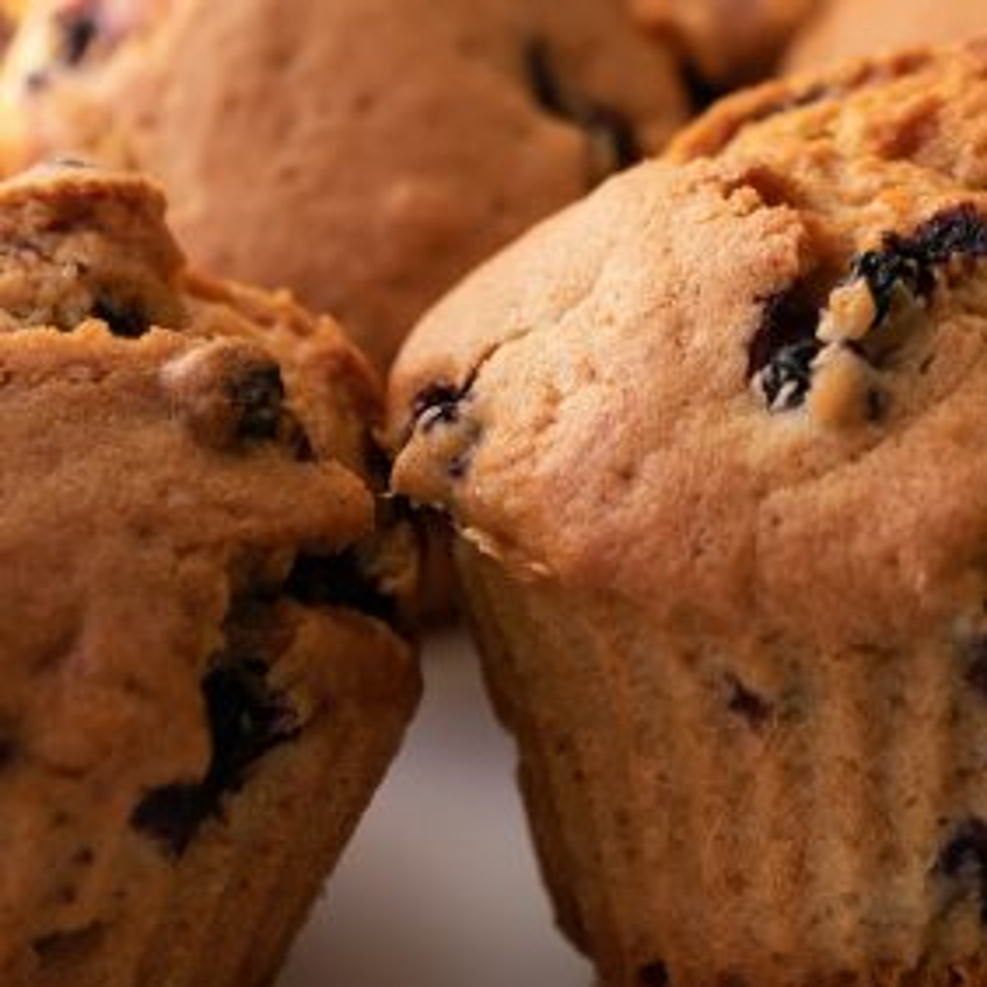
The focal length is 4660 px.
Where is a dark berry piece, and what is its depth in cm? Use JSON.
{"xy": [229, 750], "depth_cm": 31.9}
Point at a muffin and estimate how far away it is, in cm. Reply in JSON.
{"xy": [918, 544], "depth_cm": 31.4}
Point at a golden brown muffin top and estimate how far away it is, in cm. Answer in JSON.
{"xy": [918, 404], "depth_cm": 32.1}
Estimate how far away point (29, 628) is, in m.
0.309
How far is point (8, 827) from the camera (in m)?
0.309
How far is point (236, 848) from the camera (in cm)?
32.1
